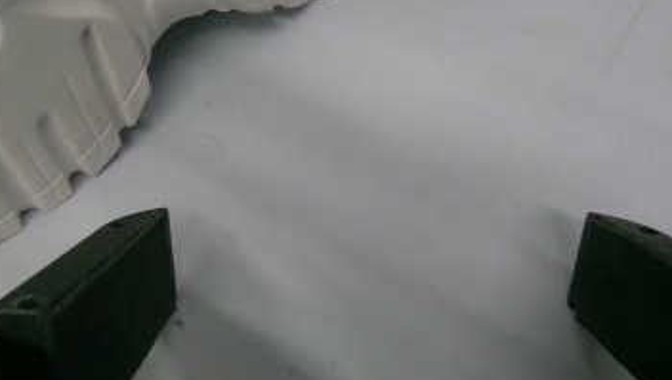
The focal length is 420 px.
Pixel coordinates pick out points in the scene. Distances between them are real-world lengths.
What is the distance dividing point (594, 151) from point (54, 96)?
0.14 meters

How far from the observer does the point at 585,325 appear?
87 mm

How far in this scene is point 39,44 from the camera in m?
0.08

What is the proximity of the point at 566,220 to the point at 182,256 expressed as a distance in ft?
0.32

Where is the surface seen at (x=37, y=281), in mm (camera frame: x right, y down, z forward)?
(-41, 13, 56)

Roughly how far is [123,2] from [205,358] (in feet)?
0.28

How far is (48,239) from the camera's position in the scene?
10.6cm

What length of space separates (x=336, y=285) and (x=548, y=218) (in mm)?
58

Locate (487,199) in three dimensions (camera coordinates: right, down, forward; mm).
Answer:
(40, 3, 110)

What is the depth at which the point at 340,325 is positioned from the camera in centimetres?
9.7

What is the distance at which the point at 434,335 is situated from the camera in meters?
0.10

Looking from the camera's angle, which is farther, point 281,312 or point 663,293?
point 281,312

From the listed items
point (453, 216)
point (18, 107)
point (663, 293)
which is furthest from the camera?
point (453, 216)

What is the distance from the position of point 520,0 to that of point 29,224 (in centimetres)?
16.5

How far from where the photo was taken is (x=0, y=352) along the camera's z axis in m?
0.05

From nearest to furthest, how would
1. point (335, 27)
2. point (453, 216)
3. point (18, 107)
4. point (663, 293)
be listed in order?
point (663, 293), point (18, 107), point (453, 216), point (335, 27)

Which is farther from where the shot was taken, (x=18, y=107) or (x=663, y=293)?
(x=18, y=107)

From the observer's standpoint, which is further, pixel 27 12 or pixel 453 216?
pixel 453 216

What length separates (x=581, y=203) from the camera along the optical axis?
0.11 metres

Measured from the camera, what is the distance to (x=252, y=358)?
0.09 m

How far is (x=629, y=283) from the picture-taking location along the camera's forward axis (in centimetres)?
7.0

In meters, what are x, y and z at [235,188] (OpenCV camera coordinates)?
(-0.027, -0.001, 0.112)
